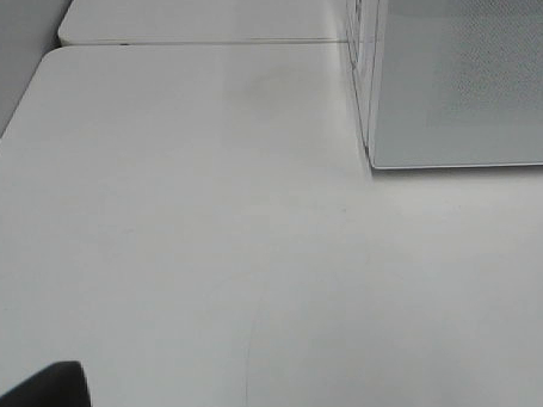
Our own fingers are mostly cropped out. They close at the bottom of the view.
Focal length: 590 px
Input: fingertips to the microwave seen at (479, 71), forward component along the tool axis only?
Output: 0.378 m more.
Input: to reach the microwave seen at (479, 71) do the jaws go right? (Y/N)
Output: Y.
